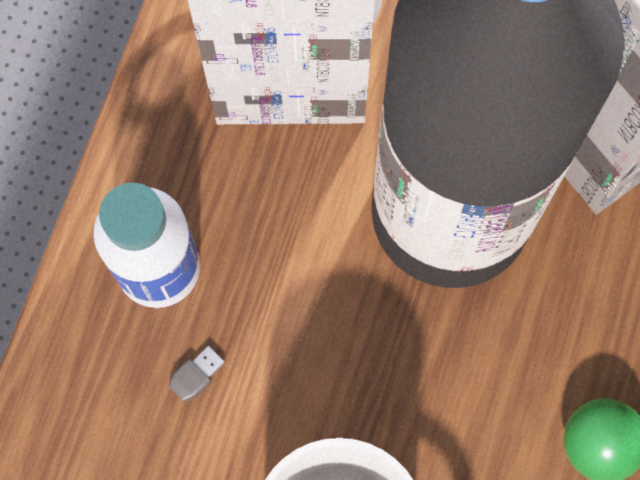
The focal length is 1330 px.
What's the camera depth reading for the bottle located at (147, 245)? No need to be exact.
Maybe 0.62 m.
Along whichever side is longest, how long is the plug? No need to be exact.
That's around 0.03 m.
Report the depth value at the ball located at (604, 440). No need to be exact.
0.65 m or so.
